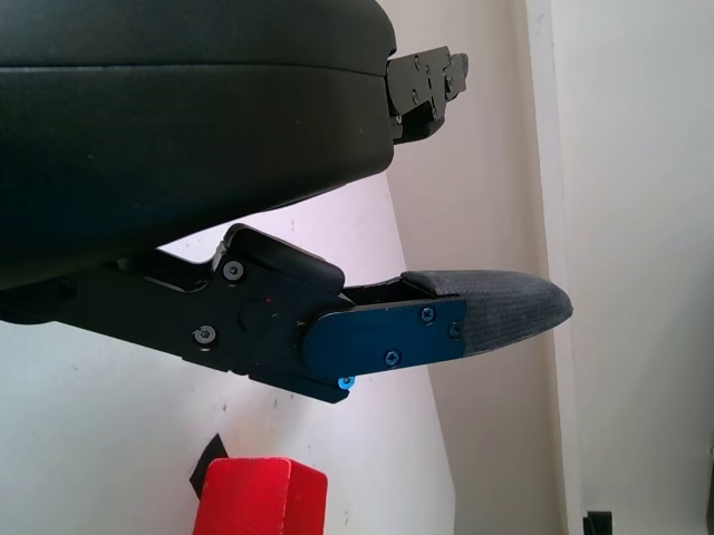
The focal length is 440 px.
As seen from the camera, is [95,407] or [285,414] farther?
[285,414]

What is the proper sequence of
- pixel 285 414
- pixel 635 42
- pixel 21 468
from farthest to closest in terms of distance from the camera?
pixel 635 42, pixel 285 414, pixel 21 468

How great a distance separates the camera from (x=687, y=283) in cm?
65.2

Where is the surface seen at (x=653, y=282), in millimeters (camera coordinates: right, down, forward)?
(454, 26, 663)

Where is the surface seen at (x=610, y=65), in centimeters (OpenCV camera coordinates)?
(33.6, -26.4, 57.1)

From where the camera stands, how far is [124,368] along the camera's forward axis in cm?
17.9

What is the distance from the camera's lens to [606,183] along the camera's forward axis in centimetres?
62.5

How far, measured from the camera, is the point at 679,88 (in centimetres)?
56.7

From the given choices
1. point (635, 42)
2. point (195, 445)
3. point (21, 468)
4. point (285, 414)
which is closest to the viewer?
point (21, 468)

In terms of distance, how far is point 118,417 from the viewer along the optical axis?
0.172 metres

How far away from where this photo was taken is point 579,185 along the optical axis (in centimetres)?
63.2

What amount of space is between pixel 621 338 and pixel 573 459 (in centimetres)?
24.1

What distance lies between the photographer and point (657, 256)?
2.126 ft

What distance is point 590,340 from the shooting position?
2.353ft

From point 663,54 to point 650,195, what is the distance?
0.185 meters

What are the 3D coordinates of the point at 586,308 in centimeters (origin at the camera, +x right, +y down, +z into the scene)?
(36.9, 6.9, 69.9)

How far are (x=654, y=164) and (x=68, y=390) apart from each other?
71.1 cm

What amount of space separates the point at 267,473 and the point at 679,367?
76.3cm

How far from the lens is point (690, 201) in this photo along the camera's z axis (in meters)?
0.611

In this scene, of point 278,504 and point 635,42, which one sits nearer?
point 278,504

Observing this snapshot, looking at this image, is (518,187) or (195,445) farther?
(518,187)

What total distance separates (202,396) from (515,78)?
22.72 inches

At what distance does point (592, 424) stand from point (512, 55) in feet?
2.079
